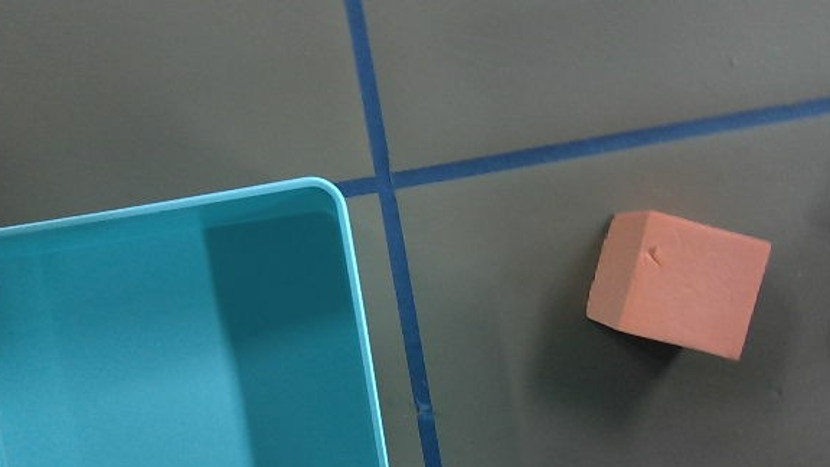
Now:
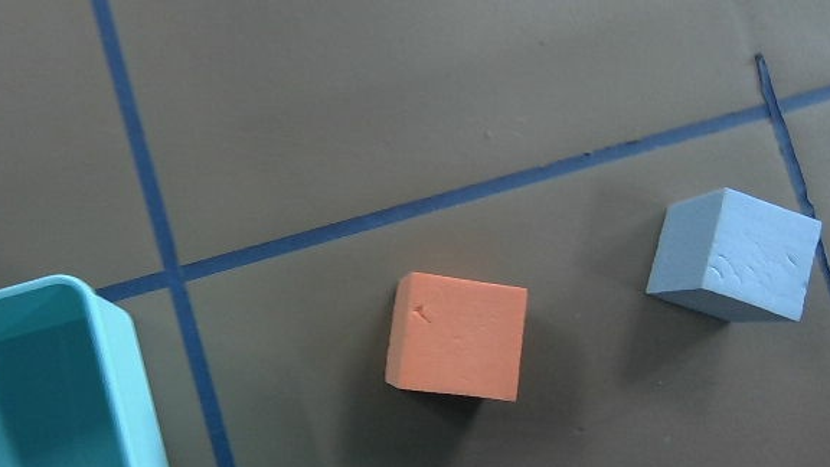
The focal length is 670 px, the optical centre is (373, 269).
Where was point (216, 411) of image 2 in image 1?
[413, 321]
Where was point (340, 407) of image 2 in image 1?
[535, 334]
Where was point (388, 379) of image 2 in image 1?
[593, 315]
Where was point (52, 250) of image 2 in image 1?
[271, 143]
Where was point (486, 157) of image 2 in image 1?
[728, 91]
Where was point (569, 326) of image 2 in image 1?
[788, 284]
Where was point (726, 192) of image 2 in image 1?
out of view
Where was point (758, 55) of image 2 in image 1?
out of view
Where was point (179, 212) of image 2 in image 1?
[397, 118]
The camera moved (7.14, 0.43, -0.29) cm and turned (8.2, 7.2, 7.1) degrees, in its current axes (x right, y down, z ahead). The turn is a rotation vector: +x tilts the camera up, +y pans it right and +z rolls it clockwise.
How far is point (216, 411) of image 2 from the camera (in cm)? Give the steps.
Same point in image 1: (413, 321)
Lens distortion: small
Without the rotation = (413, 321) rotated by (-8.2, -7.2, -7.1) degrees = (341, 419)
Parallax in x = 341 − 216 = 125 px
Pixels from centre = 341 − 373 = -32 px
Depth = (focal length × move right − pixels from centre × move ahead) / parallax = (670 × 7.14 − (-32) × (-0.29)) / 125 = (4783.8 − 9.28) / 125 = 4774.52 / 125 = 38.2 cm
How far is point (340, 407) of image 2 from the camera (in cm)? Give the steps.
Same point in image 1: (535, 334)
Lens distortion: small
Without the rotation = (535, 334) rotated by (-8.2, -7.2, -7.1) degrees = (463, 414)
Parallax in x = 463 − 340 = 123 px
Pixels from centre = 463 − 373 = 90 px
Depth = (focal length × move right − pixels from centre × move ahead) / parallax = (670 × 7.14 − 90 × (-0.29)) / 123 = (4783.8 − (-26.1)) / 123 = 4809.9 / 123 = 39.1 cm
